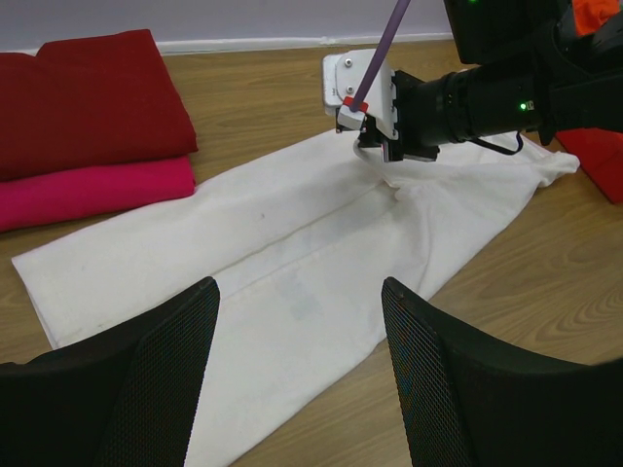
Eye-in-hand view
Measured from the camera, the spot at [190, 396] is 11.7 cm away.
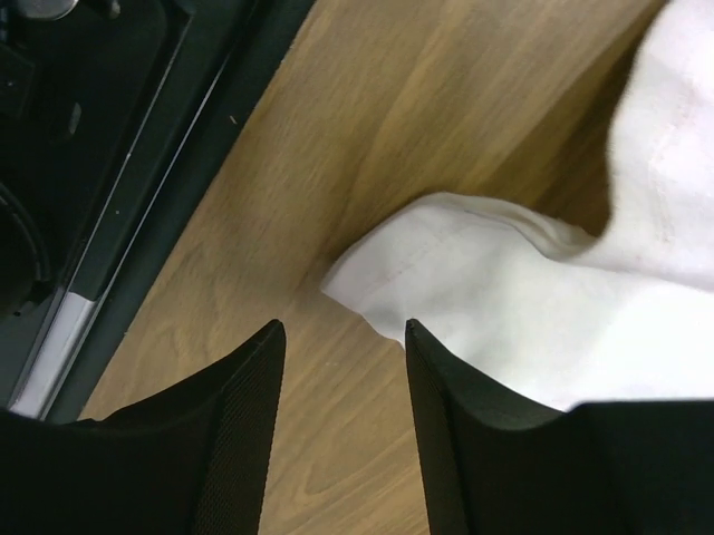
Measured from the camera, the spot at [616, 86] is 12.2 cm away.
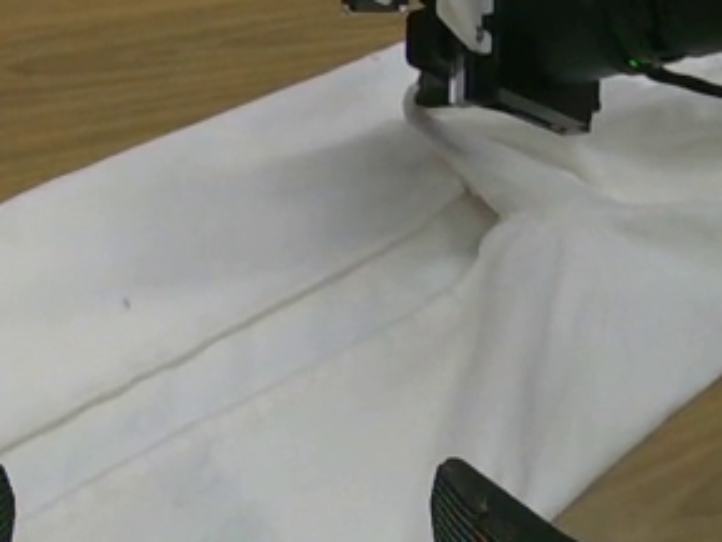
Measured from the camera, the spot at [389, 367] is 43.8 cm away.
